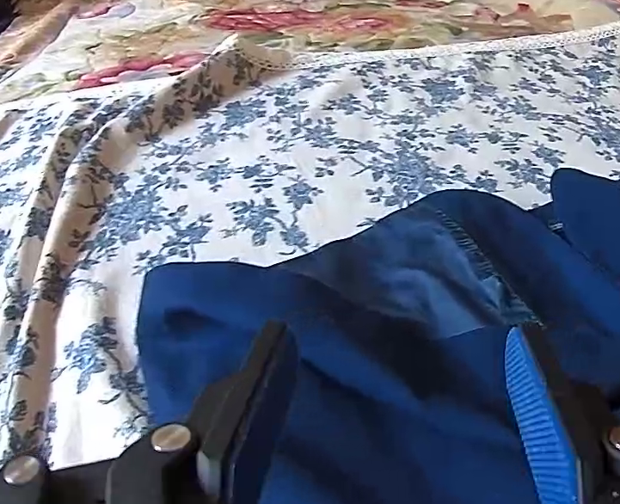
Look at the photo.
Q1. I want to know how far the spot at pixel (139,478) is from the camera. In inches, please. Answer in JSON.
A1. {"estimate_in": 2.8}

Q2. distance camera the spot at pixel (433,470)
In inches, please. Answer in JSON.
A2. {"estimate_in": 7.6}

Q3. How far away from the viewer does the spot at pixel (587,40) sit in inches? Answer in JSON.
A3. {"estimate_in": 27.2}

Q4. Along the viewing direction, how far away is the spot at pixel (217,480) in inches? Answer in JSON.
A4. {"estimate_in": 3.0}

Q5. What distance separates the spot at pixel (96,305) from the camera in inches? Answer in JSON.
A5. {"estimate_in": 11.8}

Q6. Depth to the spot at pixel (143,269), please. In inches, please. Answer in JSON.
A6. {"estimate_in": 13.4}

